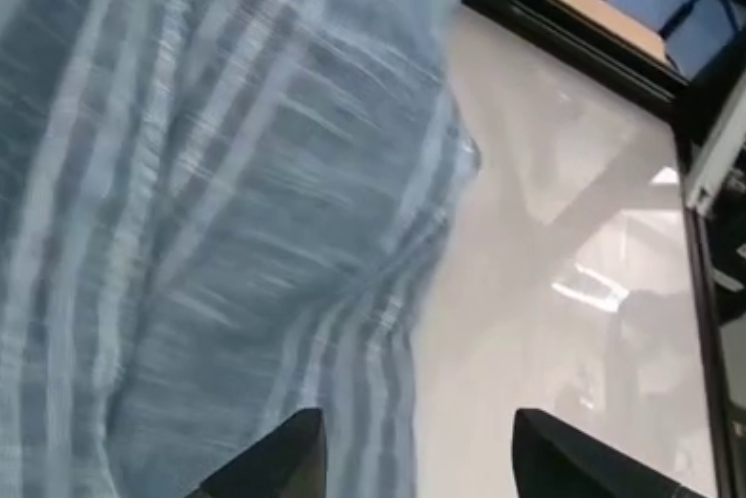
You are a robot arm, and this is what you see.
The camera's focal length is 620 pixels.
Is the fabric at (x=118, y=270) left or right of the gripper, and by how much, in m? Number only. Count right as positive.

-0.090

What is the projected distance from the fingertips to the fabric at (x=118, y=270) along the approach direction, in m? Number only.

0.097

